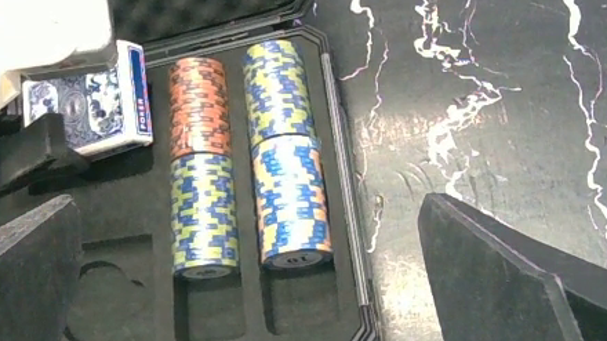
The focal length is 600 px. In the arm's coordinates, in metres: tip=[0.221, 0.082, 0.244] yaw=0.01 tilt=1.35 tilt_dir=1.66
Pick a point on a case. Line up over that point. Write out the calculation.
Case: at (356, 250)
Where the gripper would land: (359, 318)
Offset right in the picture ≈ 0.001 m
Offset up in the picture ≈ 0.036 m
Picture right, in the arm's axes = (cos(yaw), sin(yaw)) = (cos(0.01), sin(0.01)) = (1.000, 0.010)
Picture up, in the arm's axes = (-sin(yaw), cos(yaw)) = (-0.010, 1.000)
Move = offset right × picture right + offset up × picture up = 0.001 × (1.000, 0.010) + 0.036 × (-0.010, 1.000) = (0.001, 0.036) m
Goal = tip + move = (0.221, 0.082) + (0.001, 0.036) = (0.222, 0.118) m
Length of the move = √(0.001² + 0.036²) = 0.036 m
Lined up already (within 0.02 m)? 0.036 ≥ 0.02, so no
